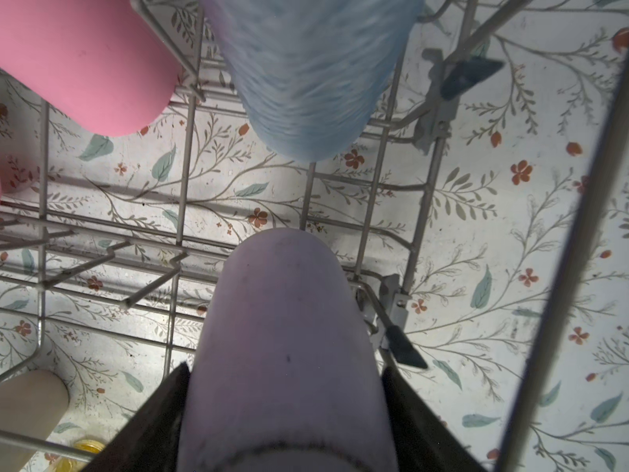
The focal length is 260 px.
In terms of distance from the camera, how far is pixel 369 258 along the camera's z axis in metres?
0.229

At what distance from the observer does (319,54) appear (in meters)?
0.069

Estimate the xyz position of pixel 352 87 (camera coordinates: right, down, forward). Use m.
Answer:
(0.012, -0.048, 0.092)

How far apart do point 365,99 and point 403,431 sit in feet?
0.358

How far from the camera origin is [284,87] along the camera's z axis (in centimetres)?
8.4

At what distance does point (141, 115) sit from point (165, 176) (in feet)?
0.224

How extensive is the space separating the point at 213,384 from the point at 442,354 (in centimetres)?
22.8

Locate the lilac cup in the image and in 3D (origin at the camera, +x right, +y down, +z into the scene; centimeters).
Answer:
(281, 311), at (-1.1, 2.2, 8.2)

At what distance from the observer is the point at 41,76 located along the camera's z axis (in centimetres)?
10.7

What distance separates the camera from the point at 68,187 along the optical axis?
210 millimetres

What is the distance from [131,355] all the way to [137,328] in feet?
0.089

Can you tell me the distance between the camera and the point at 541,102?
8.50 inches

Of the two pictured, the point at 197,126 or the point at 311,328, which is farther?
the point at 197,126

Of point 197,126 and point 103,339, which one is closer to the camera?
point 197,126

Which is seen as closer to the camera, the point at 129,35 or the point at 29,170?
the point at 129,35

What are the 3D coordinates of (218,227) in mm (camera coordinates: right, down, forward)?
(-84, -7, 220)

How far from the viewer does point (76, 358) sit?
233 mm

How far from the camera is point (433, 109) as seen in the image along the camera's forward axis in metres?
0.134
